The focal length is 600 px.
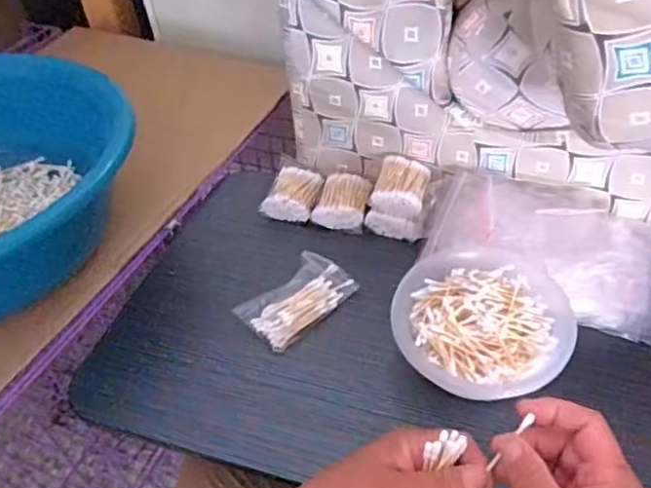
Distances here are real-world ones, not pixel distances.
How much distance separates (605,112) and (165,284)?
51.2 centimetres

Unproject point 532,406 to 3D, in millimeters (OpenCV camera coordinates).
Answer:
(129, 101, 362)

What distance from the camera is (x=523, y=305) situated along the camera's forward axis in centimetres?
55.9

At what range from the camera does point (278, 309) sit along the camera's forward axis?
2.059 ft

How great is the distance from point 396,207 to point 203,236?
240mm

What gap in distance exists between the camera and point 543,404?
359 millimetres

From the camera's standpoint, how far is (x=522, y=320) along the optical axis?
21.63 inches

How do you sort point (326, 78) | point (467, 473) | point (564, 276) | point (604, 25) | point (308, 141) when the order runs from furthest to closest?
point (308, 141)
point (326, 78)
point (564, 276)
point (604, 25)
point (467, 473)

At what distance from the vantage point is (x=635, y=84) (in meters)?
0.427

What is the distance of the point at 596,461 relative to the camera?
330mm

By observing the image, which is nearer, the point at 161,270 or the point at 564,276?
the point at 564,276

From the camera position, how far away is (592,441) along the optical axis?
0.336 m

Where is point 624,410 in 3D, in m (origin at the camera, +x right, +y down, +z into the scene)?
(0.289, 0.161, 0.556)

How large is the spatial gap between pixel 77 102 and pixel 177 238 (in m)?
0.237

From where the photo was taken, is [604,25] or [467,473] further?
[604,25]

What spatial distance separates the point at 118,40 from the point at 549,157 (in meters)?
0.857

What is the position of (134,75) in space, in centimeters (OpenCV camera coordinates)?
(-36.7, -33.0, 120.1)

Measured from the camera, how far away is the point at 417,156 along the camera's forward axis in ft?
2.318

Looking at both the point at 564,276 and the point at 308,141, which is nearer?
the point at 564,276

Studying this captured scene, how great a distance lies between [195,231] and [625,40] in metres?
0.515

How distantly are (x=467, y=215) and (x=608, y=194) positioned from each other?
0.166 metres

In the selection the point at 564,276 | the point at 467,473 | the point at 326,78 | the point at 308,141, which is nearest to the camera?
the point at 467,473

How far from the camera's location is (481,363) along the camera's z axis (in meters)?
0.533
